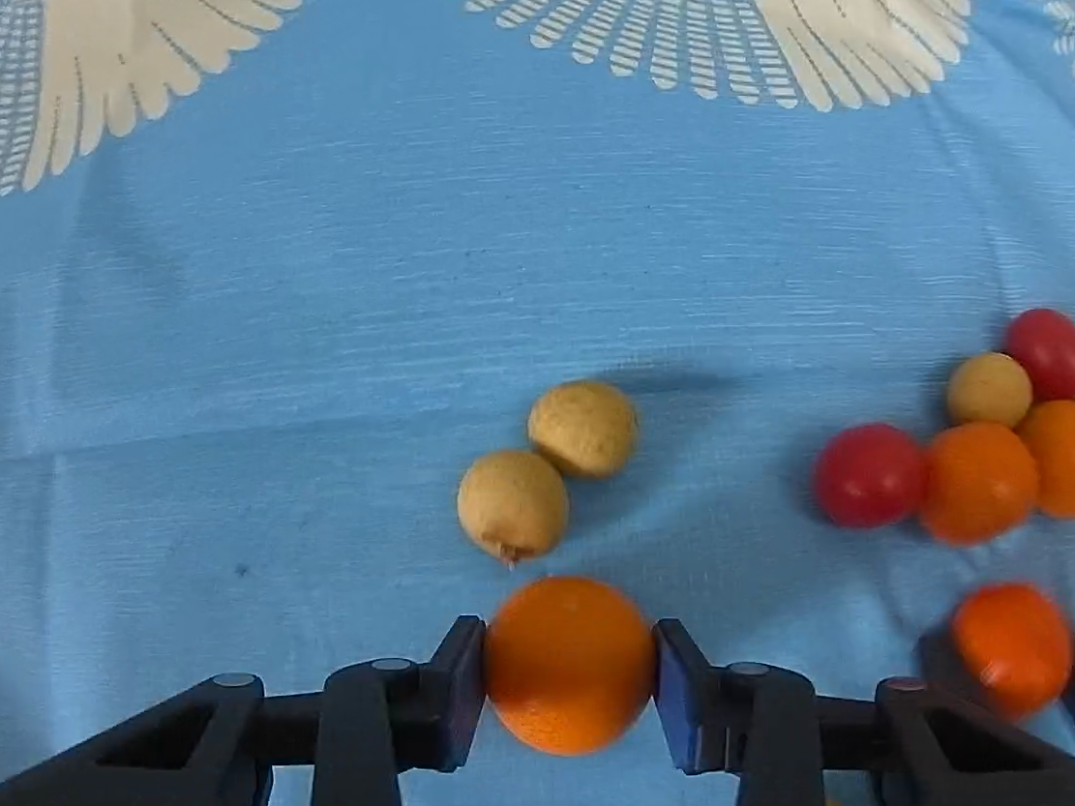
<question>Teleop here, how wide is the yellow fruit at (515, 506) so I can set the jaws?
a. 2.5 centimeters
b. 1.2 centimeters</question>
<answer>a. 2.5 centimeters</answer>
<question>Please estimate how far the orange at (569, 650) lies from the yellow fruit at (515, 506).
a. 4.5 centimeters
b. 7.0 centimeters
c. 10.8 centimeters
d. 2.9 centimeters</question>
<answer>a. 4.5 centimeters</answer>
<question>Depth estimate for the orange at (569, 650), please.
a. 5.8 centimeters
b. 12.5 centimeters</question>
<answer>b. 12.5 centimeters</answer>
